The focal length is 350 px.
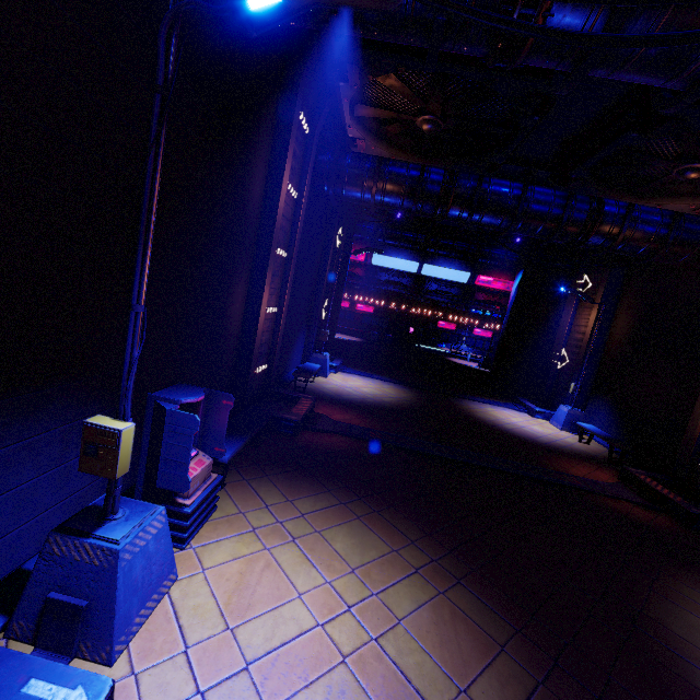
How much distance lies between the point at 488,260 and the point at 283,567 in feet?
110

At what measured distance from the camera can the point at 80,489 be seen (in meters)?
4.47

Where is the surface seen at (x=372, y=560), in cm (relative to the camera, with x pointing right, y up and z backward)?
(33, -311, -518)

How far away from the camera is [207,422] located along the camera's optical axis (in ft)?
17.7

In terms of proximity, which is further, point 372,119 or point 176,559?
point 372,119

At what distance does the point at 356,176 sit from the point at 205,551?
11.9 meters

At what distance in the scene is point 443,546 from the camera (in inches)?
230

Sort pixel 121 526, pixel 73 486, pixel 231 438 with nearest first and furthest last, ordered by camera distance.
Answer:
pixel 121 526 → pixel 73 486 → pixel 231 438

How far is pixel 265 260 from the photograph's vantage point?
27.7ft

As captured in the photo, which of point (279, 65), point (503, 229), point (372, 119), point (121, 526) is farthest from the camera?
point (503, 229)

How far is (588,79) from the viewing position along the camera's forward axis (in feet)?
24.6

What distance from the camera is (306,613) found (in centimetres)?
411

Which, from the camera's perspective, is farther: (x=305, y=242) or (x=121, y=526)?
(x=305, y=242)

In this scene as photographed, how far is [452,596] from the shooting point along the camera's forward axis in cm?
481

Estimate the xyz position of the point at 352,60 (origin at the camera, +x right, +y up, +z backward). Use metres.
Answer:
(0.05, 5.69, -6.89)

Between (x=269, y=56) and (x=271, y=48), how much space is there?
18 centimetres

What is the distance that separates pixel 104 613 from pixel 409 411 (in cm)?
1119

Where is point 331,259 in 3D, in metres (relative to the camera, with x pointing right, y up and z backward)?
(-0.97, 4.85, -18.83)

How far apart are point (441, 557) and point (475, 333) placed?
46035mm

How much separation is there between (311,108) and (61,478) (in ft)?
33.4

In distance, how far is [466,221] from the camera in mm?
12453

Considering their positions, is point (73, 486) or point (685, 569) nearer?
point (73, 486)

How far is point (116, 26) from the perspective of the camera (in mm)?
3584
